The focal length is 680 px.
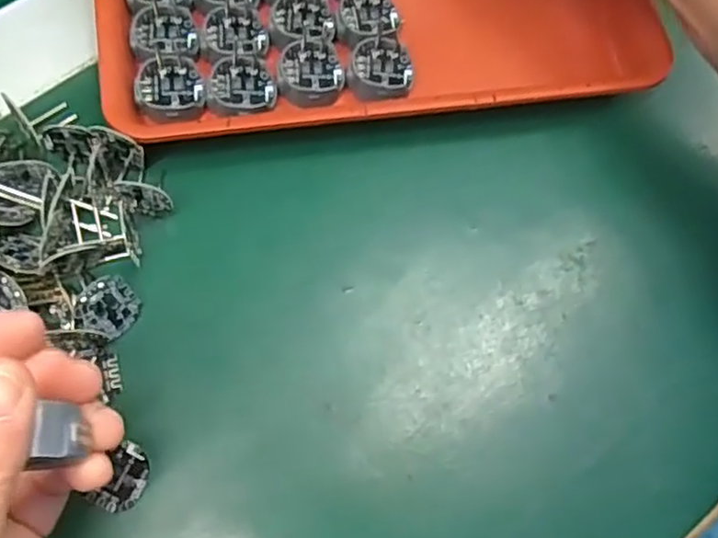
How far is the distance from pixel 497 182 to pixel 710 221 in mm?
91

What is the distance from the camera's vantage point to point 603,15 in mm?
324

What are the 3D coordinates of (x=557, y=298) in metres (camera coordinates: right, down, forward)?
(0.078, 0.012, 0.280)

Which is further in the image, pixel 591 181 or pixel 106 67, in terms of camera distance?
pixel 591 181

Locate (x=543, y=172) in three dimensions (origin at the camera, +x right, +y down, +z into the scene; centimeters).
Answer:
(8.0, -4.2, 30.8)

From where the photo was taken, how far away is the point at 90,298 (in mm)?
242

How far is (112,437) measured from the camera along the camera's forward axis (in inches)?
6.90

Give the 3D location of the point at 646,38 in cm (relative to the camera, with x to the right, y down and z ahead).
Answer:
(12.4, -10.0, 31.6)

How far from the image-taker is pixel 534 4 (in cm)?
33.1

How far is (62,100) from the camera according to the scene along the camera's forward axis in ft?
0.945

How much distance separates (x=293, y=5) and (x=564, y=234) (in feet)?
0.505

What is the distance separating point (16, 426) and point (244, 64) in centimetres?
19.6

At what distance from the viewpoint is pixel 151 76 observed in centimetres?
28.3

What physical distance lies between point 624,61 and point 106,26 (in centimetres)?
22.3

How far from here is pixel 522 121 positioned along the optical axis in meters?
0.312

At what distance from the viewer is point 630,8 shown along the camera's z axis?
0.322 metres

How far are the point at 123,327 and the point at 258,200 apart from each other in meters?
0.081

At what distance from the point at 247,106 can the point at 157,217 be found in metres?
0.060

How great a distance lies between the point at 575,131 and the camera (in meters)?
0.313

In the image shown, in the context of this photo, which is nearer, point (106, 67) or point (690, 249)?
point (106, 67)

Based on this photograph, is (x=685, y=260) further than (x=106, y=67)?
Yes
